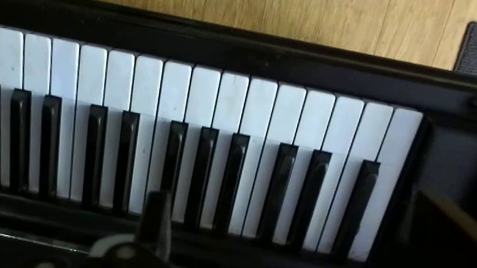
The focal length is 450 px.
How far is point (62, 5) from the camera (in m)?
0.38
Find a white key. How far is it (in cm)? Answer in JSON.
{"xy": [204, 81], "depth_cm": 36.7}
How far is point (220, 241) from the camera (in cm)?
40.1
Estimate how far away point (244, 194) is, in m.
0.40
